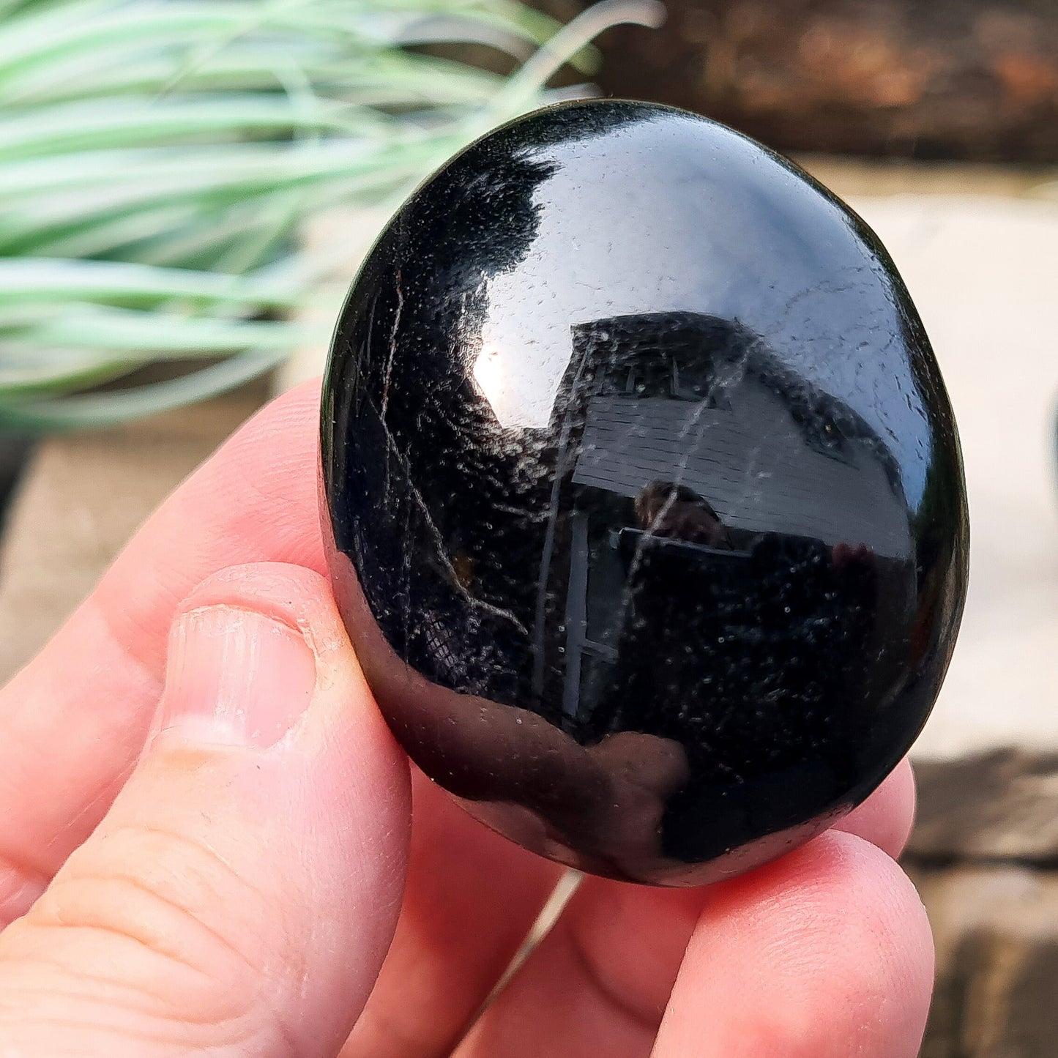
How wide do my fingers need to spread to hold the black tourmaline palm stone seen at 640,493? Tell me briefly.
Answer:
Something like 49 mm.
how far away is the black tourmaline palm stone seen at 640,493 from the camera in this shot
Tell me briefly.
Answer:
Depth: 137 mm.
